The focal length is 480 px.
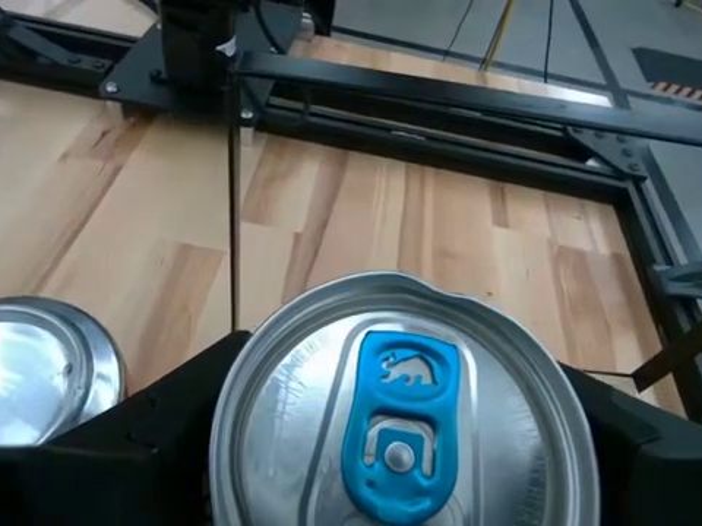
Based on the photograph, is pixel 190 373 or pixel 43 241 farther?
pixel 43 241

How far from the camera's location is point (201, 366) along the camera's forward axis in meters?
0.08

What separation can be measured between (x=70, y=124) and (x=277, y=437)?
1.238 ft

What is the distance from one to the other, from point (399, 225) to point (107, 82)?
248 millimetres

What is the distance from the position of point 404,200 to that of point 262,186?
10.7 centimetres

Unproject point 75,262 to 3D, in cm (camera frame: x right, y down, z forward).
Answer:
(-16.7, 0.0, 27.6)

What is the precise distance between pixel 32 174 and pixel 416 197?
10.81 inches

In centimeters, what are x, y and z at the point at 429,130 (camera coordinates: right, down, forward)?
(6.6, -11.3, 40.6)

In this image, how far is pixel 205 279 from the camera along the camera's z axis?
284 mm

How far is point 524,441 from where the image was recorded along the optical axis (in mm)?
66

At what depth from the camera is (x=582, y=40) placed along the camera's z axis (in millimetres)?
2762

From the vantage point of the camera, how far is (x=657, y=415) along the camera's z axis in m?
0.07

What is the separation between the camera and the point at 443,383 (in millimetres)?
69

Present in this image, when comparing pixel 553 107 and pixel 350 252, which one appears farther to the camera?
pixel 350 252

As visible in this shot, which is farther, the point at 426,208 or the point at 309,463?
the point at 426,208

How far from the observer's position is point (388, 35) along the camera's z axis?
2387 mm

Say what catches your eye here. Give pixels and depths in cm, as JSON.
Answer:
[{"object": "silver can", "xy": [397, 409], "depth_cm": 6.6}]

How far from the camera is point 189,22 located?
0.33 metres
